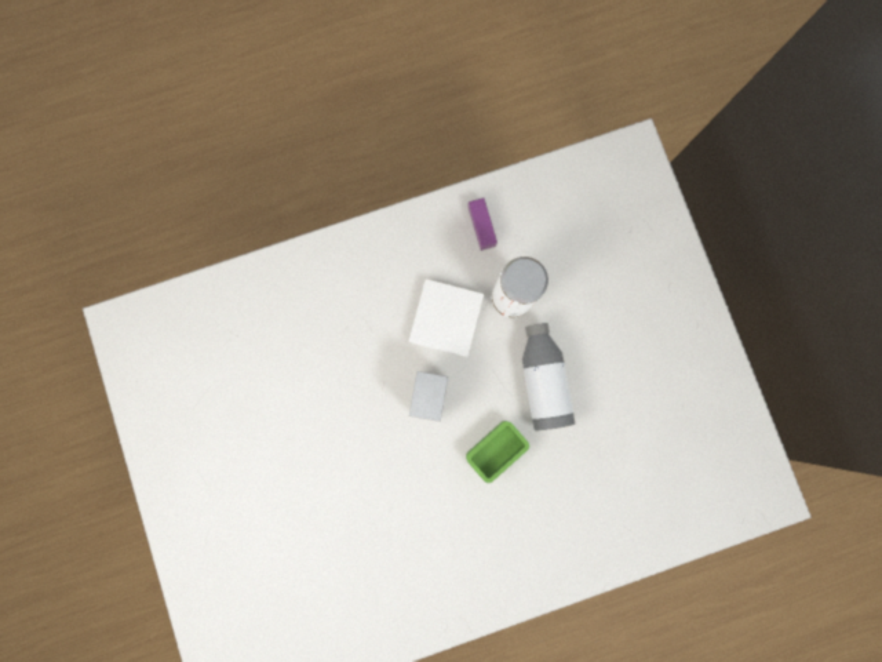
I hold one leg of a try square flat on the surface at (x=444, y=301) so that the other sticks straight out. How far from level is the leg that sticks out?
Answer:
90°
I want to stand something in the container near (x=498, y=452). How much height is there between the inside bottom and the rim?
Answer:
24 millimeters
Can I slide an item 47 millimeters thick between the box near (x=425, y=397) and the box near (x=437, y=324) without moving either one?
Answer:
No
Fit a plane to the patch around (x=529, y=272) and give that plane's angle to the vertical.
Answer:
90°
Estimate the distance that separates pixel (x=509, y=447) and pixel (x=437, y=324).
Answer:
182 millimeters
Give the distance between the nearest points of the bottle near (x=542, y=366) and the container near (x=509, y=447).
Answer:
15 millimeters
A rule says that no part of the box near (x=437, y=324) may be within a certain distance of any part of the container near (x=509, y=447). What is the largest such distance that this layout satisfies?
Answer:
93 millimeters
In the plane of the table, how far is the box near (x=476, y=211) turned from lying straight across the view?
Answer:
74°
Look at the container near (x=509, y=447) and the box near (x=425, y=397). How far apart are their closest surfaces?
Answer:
54 millimeters
